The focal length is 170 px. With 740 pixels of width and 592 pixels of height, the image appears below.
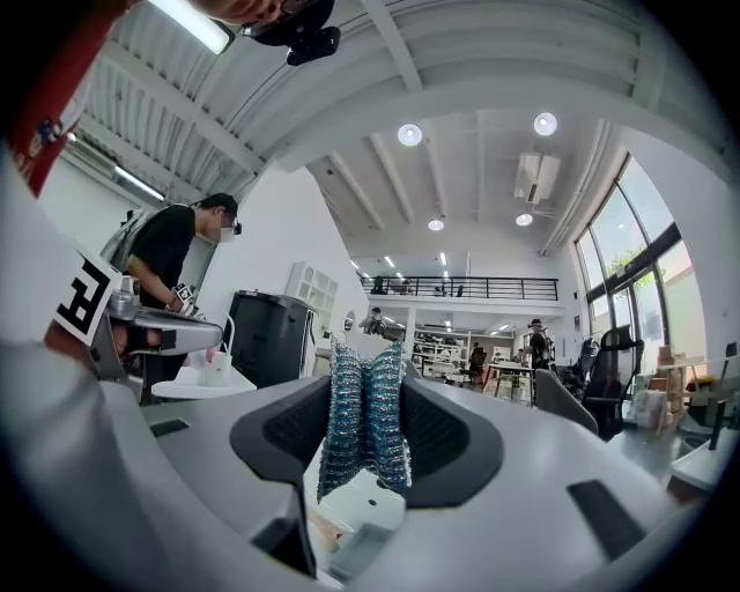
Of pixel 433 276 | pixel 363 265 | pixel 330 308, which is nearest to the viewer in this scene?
pixel 330 308

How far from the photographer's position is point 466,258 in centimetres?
557.4

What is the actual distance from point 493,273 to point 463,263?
3.620 ft

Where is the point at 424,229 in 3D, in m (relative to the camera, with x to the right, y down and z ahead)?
(1.985, -2.385, 6.065)

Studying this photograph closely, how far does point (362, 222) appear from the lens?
22.284ft

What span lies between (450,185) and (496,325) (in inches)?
192.24

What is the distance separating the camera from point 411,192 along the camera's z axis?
517.9 centimetres

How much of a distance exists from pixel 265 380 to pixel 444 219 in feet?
21.864

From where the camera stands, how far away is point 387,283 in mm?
6562

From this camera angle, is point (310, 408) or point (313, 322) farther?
point (313, 322)

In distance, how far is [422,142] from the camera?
11.458ft

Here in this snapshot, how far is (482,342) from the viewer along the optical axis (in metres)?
5.554

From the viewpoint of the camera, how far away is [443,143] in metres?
3.363

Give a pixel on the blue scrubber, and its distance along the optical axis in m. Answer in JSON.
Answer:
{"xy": [348, 441], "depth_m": 0.072}

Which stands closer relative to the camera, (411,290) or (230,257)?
(230,257)

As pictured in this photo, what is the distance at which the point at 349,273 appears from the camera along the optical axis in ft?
13.137

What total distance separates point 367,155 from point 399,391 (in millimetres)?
5767

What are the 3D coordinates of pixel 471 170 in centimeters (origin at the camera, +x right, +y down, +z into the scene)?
(271.3, -335.5, 376.4)
